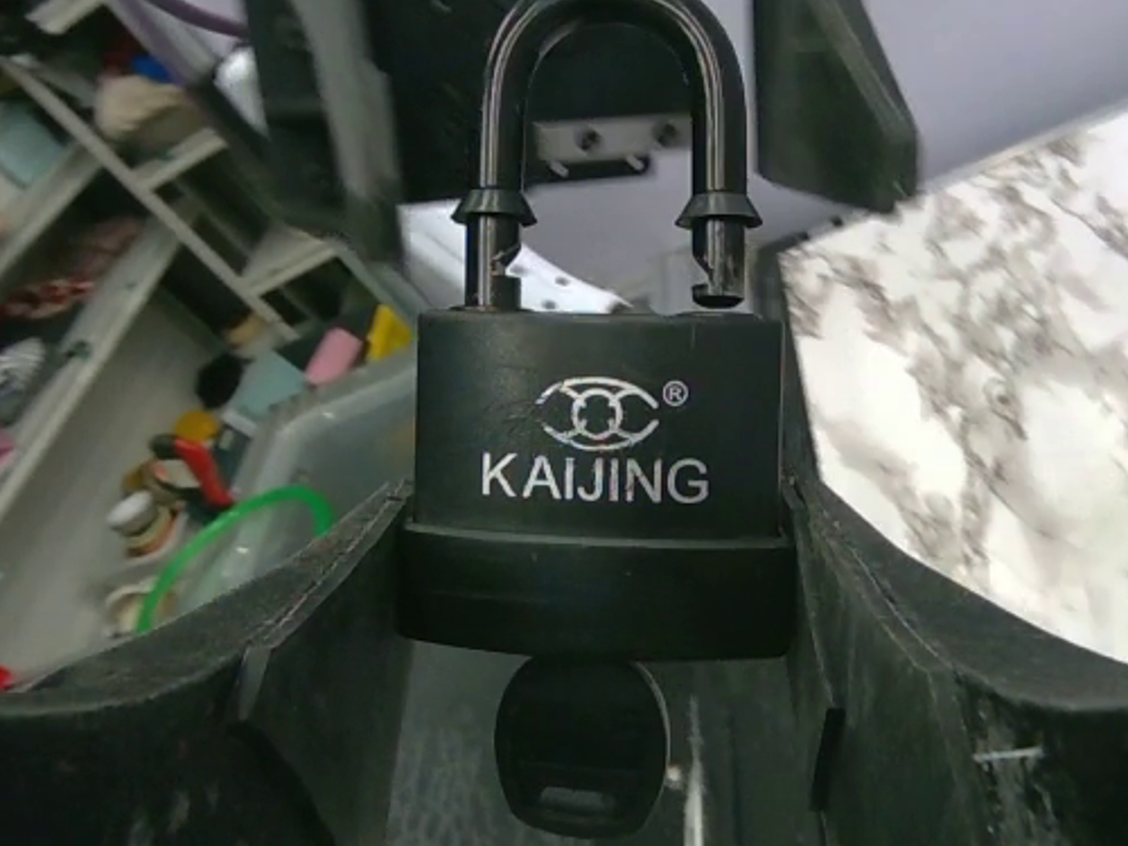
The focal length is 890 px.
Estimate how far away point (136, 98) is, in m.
2.130
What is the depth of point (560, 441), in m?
0.120
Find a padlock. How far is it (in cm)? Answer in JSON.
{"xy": [596, 513], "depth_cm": 12.0}
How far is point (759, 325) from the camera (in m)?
0.122
